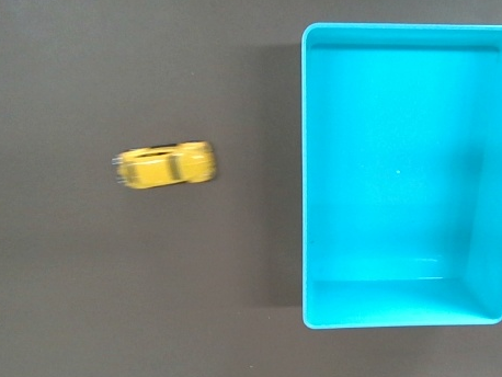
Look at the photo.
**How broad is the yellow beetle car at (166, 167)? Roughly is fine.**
0.05 m

